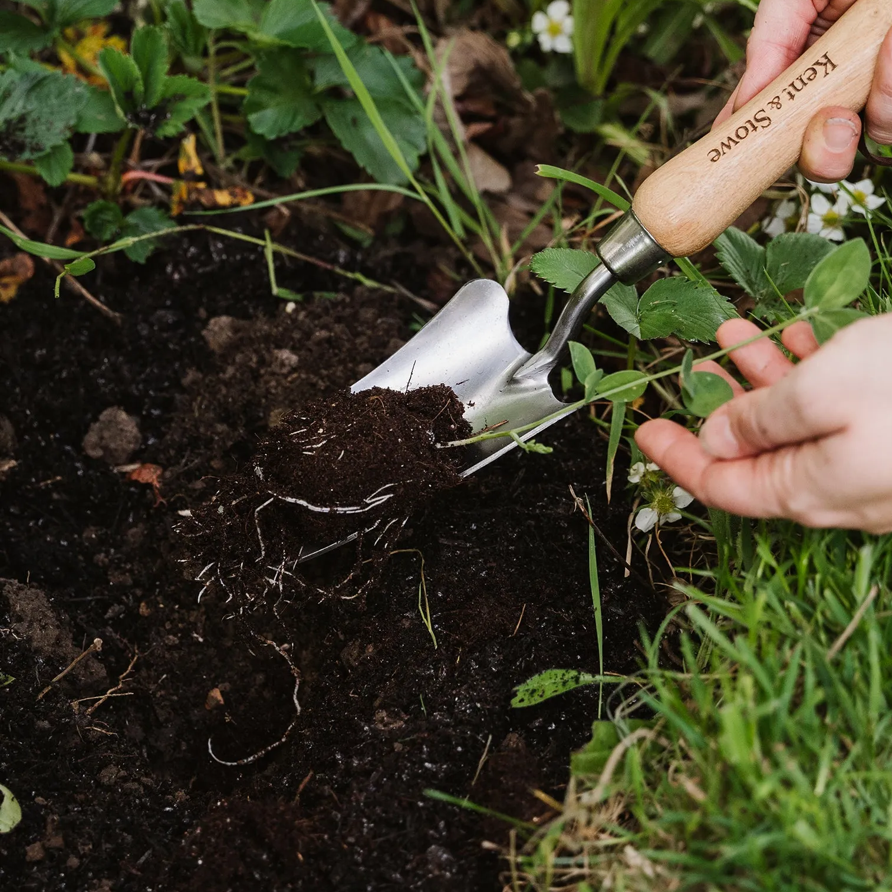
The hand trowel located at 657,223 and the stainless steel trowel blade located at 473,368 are 10.0 centimeters apart.
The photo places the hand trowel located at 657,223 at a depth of 57.0 centimeters.
